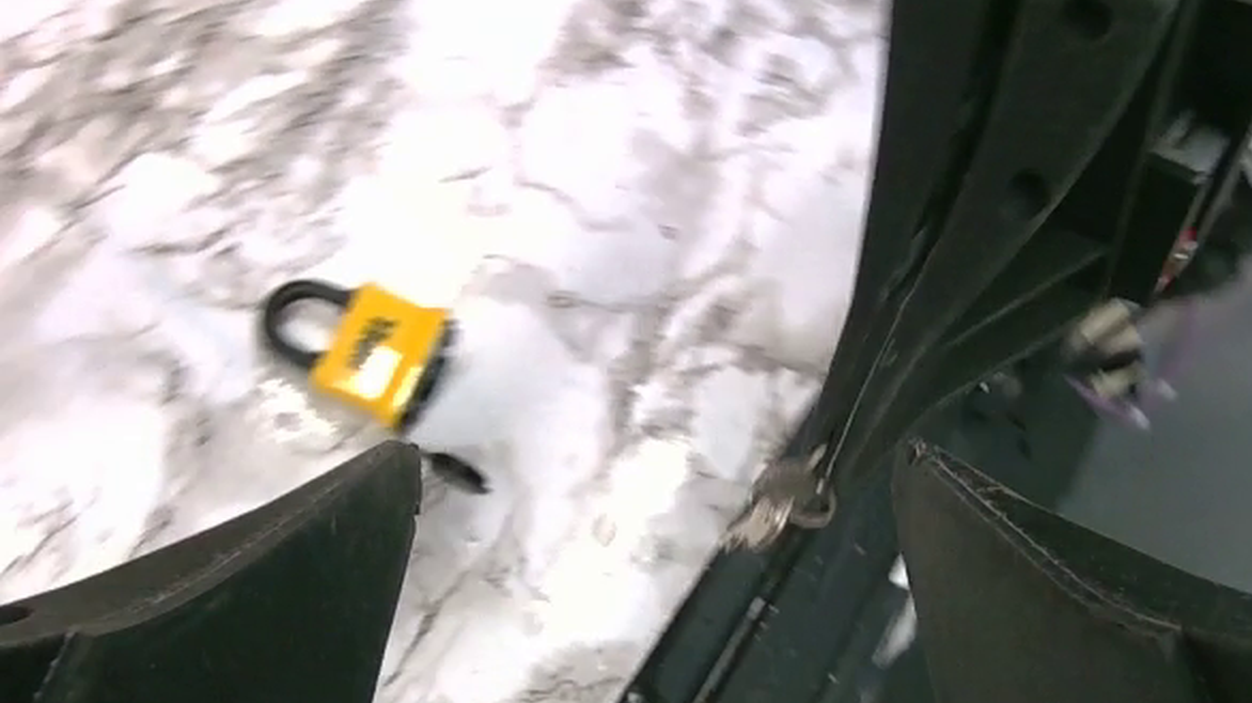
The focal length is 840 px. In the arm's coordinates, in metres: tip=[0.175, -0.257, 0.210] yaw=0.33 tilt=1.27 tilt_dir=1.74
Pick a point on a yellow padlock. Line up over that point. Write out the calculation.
Yellow padlock: pixel (368, 349)
Going straight down, the gripper lands at: (436, 568)
Offset right in the image ≈ -0.037 m
Offset up in the image ≈ 0.072 m
Image right, in the arm's axes = (cos(yaw), sin(yaw)) = (cos(0.33), sin(0.33)) = (0.946, 0.324)
Image up, in the arm's axes = (-sin(yaw), cos(yaw)) = (-0.324, 0.946)
Move = offset right × image right + offset up × image up = -0.037 × (0.946, 0.324) + 0.072 × (-0.324, 0.946) = (-0.058, 0.056) m
Target = tip + move = (0.175, -0.257) + (-0.058, 0.056) = (0.117, -0.201) m
Distance to move = √((-0.058)² + 0.056²) = 0.081 m
Lined up before the move (within 0.02 m)? 0.081 ≥ 0.02, so no
